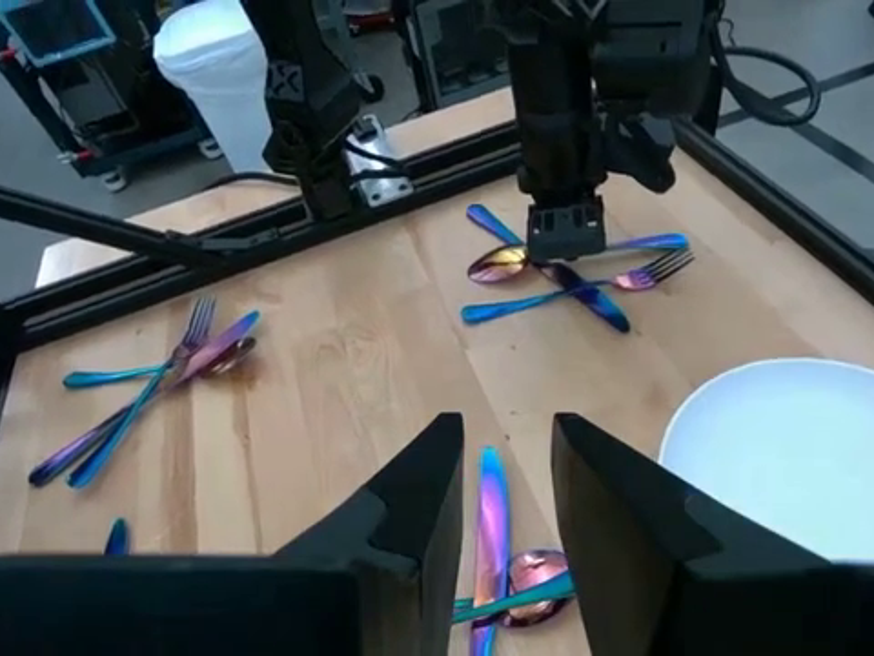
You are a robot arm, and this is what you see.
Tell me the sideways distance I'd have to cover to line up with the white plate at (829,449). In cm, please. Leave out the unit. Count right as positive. +23.0
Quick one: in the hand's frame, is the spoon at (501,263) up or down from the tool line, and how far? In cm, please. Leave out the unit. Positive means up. -7.5
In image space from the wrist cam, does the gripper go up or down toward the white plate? down
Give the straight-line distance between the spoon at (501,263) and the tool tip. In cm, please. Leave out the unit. 44.3
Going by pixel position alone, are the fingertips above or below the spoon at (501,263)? below
